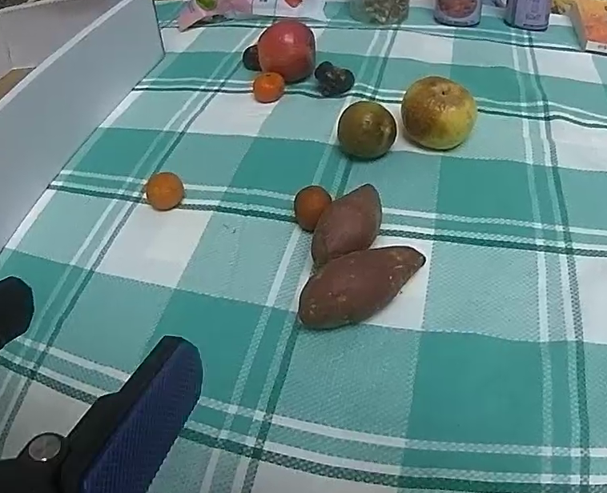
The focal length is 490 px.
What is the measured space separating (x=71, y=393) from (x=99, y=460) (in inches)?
9.99

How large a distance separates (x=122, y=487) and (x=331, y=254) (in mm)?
239

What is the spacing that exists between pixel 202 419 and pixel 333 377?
0.266 feet

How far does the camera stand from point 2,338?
0.423 feet

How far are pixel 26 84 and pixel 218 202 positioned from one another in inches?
8.58

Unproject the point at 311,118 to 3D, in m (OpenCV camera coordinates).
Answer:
(0.006, -0.122, 0.460)

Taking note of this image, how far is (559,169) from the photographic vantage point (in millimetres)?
371

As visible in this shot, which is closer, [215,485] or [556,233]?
[215,485]

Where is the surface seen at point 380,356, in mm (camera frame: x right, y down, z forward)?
(44, 65, 284)

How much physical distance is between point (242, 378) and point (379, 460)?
9.3 centimetres

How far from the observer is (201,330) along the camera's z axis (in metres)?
0.31

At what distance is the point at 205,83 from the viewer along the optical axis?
534mm

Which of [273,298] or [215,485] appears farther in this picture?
[273,298]

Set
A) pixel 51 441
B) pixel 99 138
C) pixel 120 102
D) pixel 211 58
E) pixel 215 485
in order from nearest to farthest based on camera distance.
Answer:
pixel 51 441
pixel 215 485
pixel 99 138
pixel 120 102
pixel 211 58

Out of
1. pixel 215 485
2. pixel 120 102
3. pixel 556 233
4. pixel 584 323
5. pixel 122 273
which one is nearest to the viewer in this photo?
pixel 215 485

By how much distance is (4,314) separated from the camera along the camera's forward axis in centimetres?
13.2

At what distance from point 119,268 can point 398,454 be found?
239 mm

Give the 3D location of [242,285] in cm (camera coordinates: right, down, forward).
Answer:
(-4.2, 2.6, 33.3)

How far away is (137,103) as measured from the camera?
20.63 inches

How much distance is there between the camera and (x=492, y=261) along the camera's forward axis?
12.61 inches

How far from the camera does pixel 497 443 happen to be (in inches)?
9.26

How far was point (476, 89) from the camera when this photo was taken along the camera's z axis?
0.47 metres

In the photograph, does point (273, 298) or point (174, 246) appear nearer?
point (273, 298)
